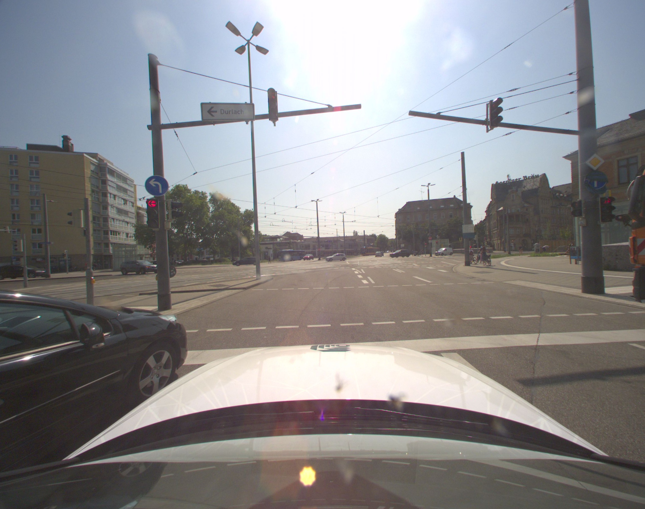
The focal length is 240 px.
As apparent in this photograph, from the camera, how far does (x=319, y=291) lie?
9.99m

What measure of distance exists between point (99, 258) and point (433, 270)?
6486 centimetres

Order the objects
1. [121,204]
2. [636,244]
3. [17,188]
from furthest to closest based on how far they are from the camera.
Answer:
[121,204] → [17,188] → [636,244]

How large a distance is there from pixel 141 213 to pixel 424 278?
83.0m

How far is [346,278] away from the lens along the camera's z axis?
49.1 feet

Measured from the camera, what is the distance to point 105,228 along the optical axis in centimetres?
5199

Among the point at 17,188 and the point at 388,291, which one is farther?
the point at 17,188

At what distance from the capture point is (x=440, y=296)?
8.33m

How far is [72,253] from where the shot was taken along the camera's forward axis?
46.6 m

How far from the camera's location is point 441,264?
82.2 ft

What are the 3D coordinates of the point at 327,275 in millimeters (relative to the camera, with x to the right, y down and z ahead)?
(66, 1565, 17507)

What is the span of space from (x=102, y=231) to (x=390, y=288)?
6621 centimetres

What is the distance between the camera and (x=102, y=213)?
51.8 m

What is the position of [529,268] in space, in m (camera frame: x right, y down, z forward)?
(13.56, 1.01, 16.16)

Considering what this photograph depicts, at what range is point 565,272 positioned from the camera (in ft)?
42.5

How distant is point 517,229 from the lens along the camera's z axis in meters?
76.9

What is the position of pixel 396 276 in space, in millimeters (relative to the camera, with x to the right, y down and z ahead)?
(4505, 1478, 15575)

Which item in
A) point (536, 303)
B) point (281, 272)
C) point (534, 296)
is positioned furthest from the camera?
point (281, 272)

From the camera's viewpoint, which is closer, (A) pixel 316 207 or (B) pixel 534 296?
(B) pixel 534 296

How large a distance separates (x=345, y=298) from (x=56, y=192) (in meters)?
65.8

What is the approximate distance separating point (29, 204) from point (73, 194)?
687cm

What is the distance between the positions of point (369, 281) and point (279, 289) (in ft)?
16.7

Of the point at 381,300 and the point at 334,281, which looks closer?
the point at 381,300
